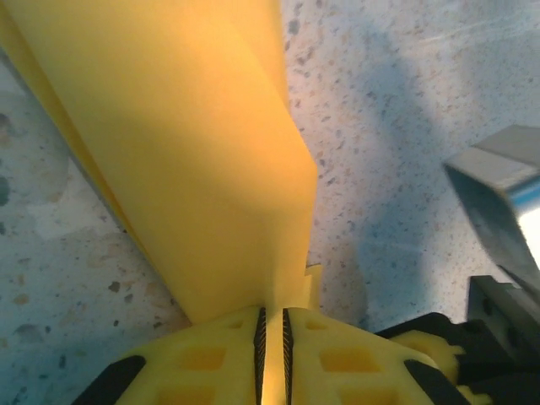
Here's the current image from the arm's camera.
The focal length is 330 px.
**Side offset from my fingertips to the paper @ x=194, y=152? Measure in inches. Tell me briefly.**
The off-center distance of the paper @ x=194, y=152 from the gripper centerline is 0.7 inches left.

